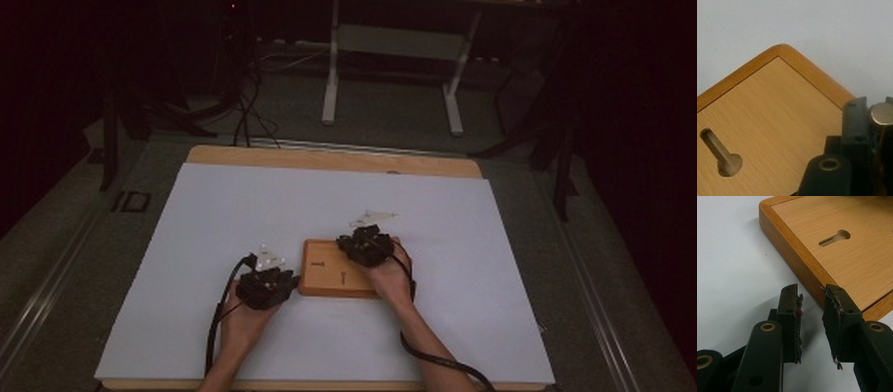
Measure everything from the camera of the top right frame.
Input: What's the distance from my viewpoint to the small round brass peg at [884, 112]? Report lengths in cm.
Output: About 8.6 centimeters.
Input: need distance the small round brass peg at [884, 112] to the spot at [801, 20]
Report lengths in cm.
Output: About 12.6 centimeters.
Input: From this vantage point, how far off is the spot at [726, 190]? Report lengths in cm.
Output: About 11.5 centimeters.
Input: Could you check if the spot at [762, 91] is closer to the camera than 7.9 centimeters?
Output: Nope.
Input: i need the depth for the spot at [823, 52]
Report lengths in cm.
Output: About 17.4 centimeters.
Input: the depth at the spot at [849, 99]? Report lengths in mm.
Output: About 124 millimeters.
